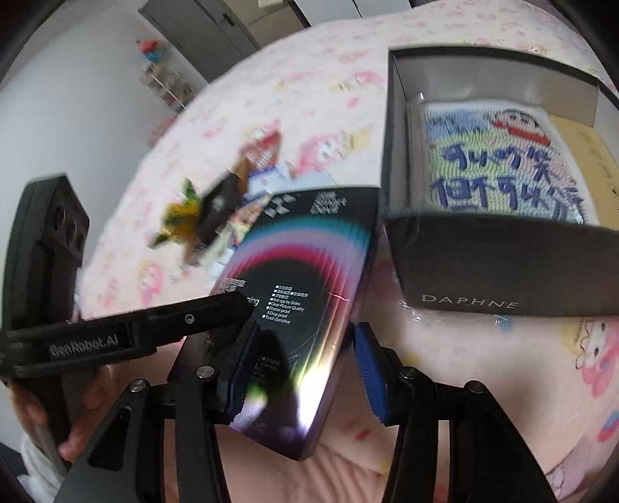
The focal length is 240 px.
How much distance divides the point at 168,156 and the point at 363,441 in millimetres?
825

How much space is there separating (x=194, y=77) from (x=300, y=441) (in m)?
3.098

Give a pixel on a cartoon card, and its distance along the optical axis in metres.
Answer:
(495,163), 0.130 metres

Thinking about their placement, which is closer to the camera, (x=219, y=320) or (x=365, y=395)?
(x=219, y=320)

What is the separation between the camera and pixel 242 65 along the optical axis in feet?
2.861

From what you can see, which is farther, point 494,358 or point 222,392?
point 494,358

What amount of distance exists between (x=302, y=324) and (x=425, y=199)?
11.9 centimetres

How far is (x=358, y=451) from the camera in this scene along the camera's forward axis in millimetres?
144

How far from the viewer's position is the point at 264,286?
0.148 metres

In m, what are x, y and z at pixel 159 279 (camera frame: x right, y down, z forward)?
(-0.232, 0.024, 0.323)

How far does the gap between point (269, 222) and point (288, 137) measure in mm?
212

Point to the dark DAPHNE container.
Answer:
(503, 263)

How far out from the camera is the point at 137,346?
8.5cm

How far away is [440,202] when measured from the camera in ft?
0.471

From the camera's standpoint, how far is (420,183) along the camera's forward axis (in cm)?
15.7

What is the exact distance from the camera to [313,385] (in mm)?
104

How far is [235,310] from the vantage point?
0.128m

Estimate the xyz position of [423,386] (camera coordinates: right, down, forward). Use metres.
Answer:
(0.039, 0.041, 0.065)

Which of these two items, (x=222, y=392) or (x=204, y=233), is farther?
(x=204, y=233)
